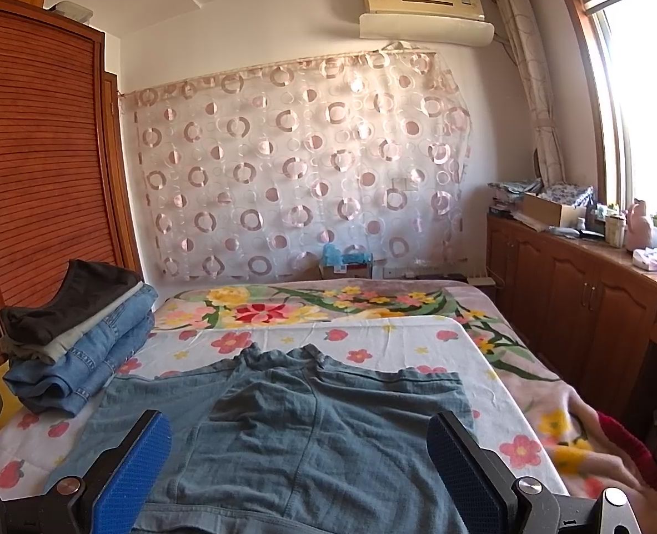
Q: From the camera, how far is the spot at pixel 455,286?
A: 1.52 metres.
Q: From the camera, how far is the spot at pixel 177,87?
A: 1.97 metres.
Q: From the camera, how far is the spot at pixel 527,104?
A: 1.92 metres.
Q: From the camera, how far is the spot at pixel 471,364?
A: 0.41 metres.
Q: From the camera, how far is the spot at pixel 502,268?
A: 1.98 metres.
Q: From the camera, how far is the spot at pixel 435,507?
A: 0.21 metres.
